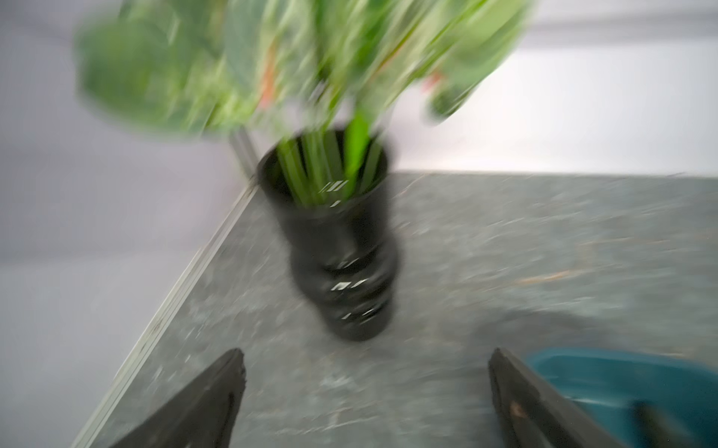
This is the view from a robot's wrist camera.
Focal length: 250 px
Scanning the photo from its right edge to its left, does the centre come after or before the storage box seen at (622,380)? after
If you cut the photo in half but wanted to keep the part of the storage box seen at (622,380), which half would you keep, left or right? right
